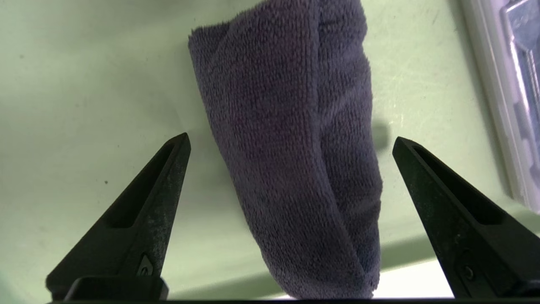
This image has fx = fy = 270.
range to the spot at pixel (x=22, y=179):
13.6 centimeters
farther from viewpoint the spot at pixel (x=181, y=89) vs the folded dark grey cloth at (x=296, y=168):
the spot at pixel (x=181, y=89)
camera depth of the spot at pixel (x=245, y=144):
9.0 centimeters
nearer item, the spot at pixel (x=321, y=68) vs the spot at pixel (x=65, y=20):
the spot at pixel (x=321, y=68)
